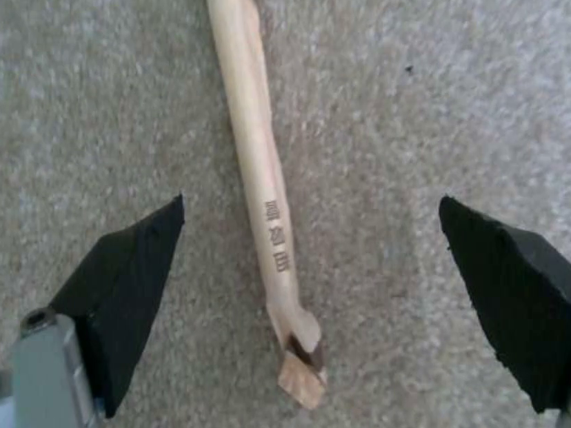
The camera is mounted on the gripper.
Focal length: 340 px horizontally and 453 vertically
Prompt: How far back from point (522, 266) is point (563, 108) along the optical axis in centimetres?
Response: 7 cm

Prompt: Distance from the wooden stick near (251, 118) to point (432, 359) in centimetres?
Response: 11 cm

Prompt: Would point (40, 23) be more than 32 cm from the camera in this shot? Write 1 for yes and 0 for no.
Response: 0

